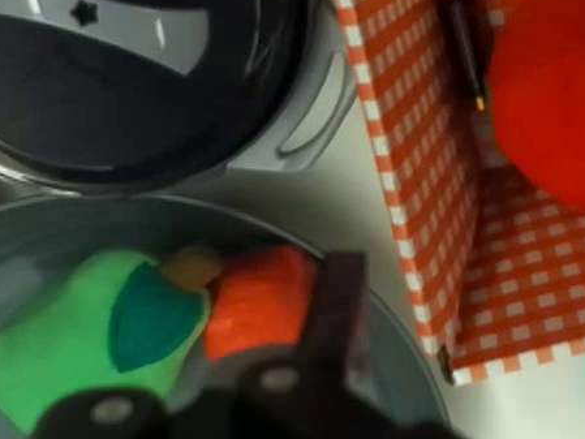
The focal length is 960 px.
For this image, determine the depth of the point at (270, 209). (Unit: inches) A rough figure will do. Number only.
15

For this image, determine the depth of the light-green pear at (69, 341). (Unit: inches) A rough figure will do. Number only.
13

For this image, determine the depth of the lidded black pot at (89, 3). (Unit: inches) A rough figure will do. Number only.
10

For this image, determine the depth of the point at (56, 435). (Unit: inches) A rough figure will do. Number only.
4

